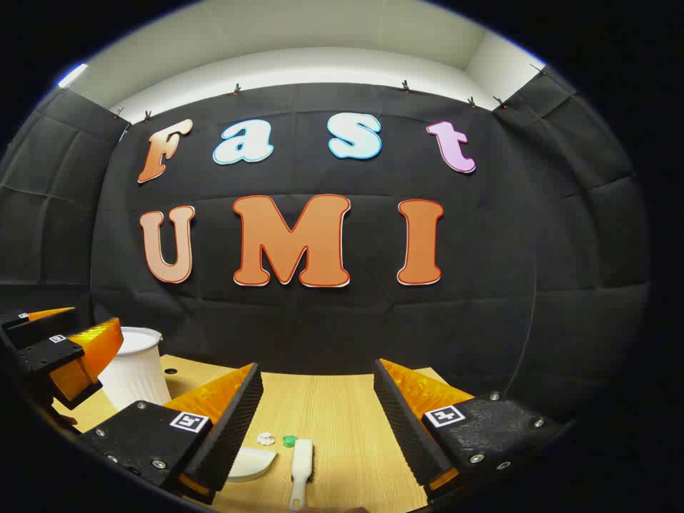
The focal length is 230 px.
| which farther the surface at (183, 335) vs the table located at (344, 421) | The surface at (183, 335). |
